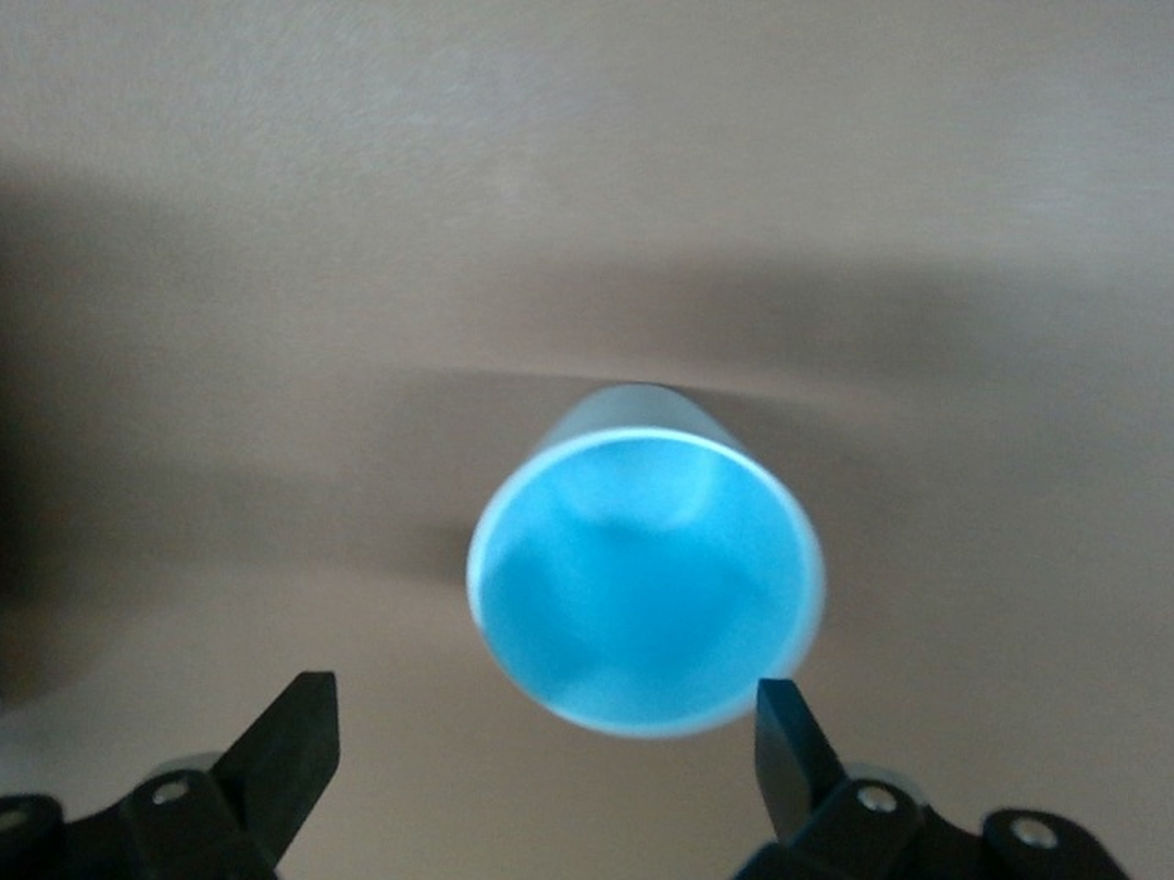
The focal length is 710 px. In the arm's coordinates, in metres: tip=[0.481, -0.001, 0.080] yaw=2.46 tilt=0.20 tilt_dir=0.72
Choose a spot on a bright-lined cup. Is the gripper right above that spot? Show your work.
Bright-lined cup: pixel (646, 567)
Spot straight below the gripper: (552, 683)
Gap right in the picture ≈ 0.025 m
Gap up in the picture ≈ 0.005 m
Picture right, in the arm's axes = (cos(yaw), sin(yaw)) = (cos(2.46), sin(2.46)) = (-0.777, 0.630)
Picture up, in the arm's axes = (-sin(yaw), cos(yaw)) = (-0.630, -0.777)
Move = gap right × picture right + gap up × picture up = 0.025 × (-0.777, 0.630) + 0.005 × (-0.630, -0.777) = (-0.023, 0.012) m
New position = tip + move = (0.481, -0.001) + (-0.023, 0.012) = (0.458, 0.011) m
Distance to move = √((-0.023)² + 0.012²) = 0.026 m
Lined up (within 0.02 m)? 0.026 ≥ 0.02, so no
